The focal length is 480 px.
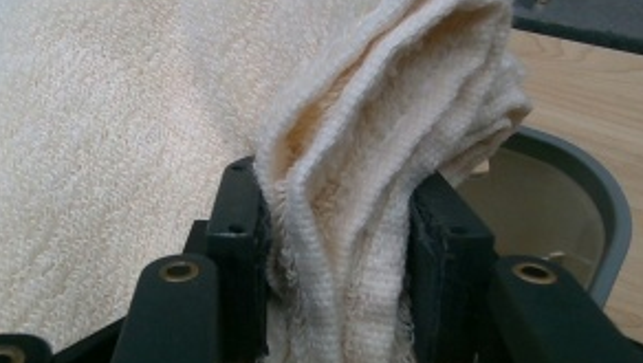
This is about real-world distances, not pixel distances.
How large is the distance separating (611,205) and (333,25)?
127mm

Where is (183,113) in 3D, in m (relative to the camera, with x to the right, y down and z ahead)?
(-0.032, -0.016, 0.107)

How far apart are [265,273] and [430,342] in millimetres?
30

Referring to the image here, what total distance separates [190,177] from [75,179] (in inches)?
1.08

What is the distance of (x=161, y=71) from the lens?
0.111m

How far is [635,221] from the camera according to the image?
0.254 meters

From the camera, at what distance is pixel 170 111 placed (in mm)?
108

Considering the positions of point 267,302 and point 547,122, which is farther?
point 547,122

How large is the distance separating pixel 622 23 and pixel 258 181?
4.511ft

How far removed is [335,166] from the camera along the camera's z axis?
0.085m

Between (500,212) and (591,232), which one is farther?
(500,212)

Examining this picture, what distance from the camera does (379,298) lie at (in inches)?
3.33

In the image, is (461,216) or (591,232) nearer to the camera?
(461,216)

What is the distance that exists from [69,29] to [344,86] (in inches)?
3.14

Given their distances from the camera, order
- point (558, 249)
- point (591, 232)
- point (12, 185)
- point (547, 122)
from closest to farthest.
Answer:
point (12, 185)
point (591, 232)
point (558, 249)
point (547, 122)

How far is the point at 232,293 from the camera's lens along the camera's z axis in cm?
7.6

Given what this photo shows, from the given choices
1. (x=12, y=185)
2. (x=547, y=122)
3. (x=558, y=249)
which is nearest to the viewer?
(x=12, y=185)

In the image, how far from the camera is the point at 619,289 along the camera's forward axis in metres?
0.234

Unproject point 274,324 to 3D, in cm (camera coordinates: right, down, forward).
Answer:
(-0.9, 2.6, 8.8)

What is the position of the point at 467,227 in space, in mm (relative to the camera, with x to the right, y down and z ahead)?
(23, 7, 78)

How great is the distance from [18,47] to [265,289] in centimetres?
9.4

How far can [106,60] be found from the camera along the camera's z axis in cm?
11.4

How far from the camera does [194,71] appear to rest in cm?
10.7
